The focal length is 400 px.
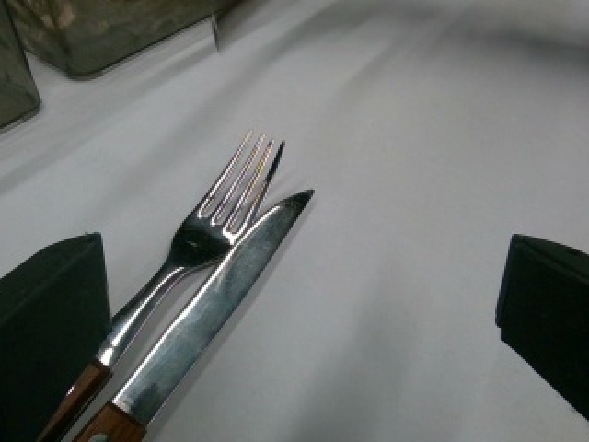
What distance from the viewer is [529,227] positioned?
0.619ft

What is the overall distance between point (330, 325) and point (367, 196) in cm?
6.7

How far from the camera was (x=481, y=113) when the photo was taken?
0.803 ft

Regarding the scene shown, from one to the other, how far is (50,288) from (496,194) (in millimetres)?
195

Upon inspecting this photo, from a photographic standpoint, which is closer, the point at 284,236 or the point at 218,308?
the point at 218,308

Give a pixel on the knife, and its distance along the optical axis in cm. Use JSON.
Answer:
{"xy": [208, 308], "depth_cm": 13.4}

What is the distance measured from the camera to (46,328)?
0.212 feet

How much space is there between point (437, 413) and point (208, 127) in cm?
15.3

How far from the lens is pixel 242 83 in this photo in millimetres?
224

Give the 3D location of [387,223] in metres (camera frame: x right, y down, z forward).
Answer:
(0.040, 0.001, 0.175)

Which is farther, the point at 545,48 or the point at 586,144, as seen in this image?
the point at 545,48

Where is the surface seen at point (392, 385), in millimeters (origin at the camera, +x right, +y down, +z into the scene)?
(31, 53, 130)

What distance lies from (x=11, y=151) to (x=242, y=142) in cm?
10.1

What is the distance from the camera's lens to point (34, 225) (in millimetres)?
143

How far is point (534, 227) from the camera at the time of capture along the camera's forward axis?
0.189 m

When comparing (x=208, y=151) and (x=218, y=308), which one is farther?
(x=208, y=151)

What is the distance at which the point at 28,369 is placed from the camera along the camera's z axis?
0.060m

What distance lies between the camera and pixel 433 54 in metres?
0.284
